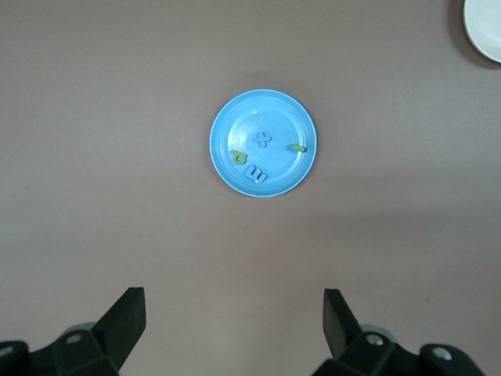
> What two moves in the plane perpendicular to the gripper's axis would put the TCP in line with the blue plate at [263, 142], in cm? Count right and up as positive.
(3, 12)
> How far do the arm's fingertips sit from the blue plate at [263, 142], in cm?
45
